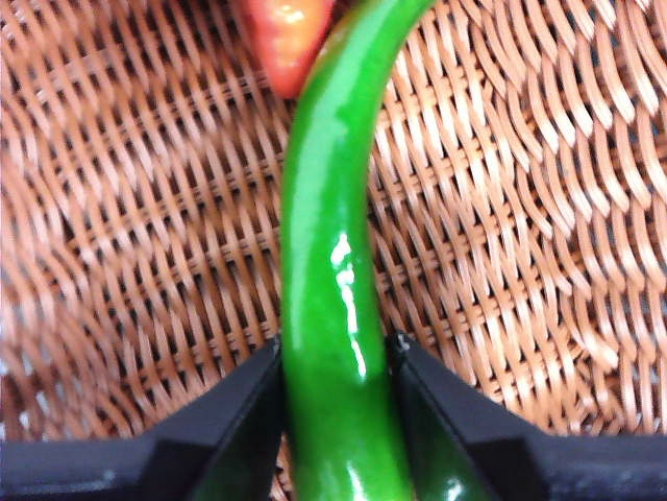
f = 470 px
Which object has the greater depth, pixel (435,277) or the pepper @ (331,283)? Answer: Pixel (435,277).
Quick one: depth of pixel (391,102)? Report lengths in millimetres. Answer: 151 millimeters.
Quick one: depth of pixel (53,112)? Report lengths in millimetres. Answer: 149 millimeters.
